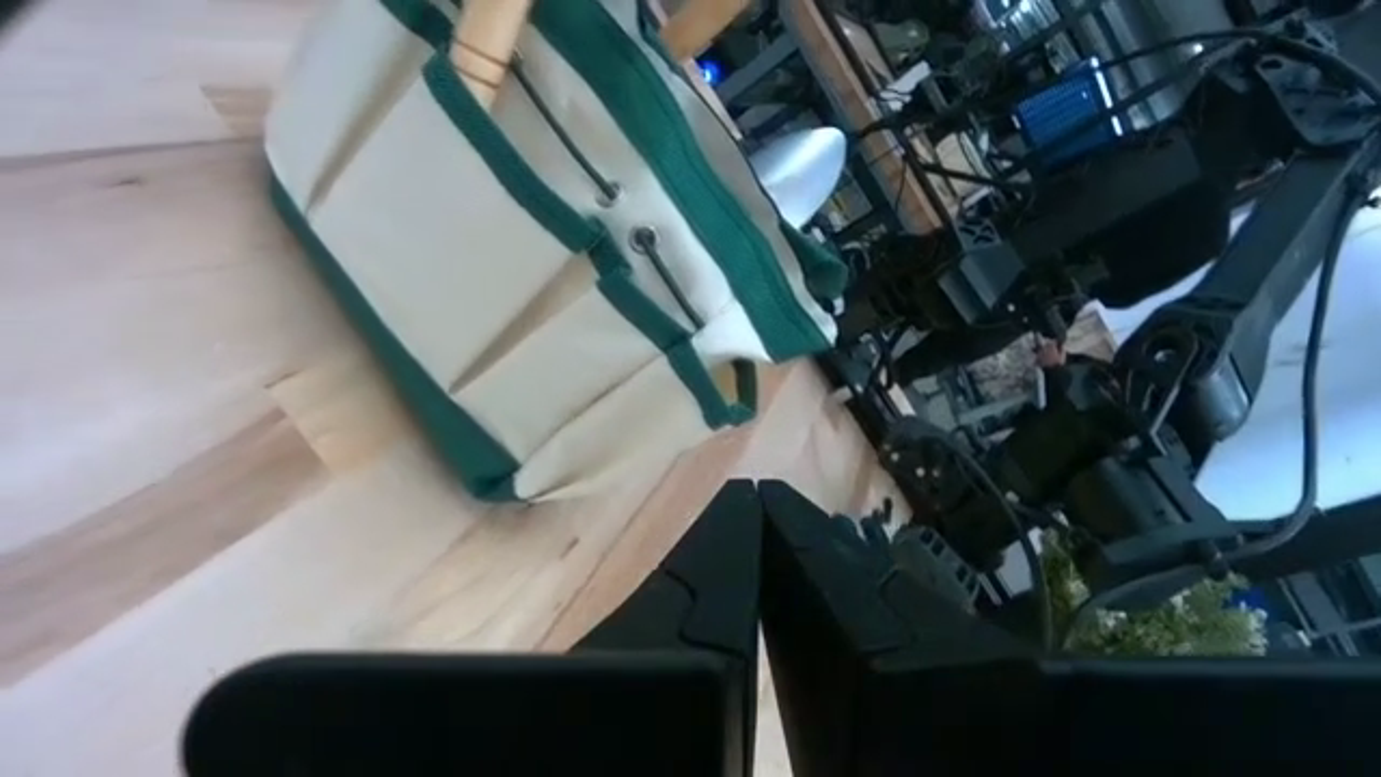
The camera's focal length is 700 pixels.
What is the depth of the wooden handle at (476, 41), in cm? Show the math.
Physical size ~ 1.9 cm
Edge pixels: (454, 33), (513, 55)
Size in the image = sqrt((513 - 454)**2 + (55 - 33)**2) = 63 px
Distance from the camera = focal length * physical size / size in the image = 700 * 1.9 / 63 = 21.1 cm
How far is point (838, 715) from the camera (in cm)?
6.5
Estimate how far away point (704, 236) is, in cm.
23.8
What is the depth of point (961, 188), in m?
2.135
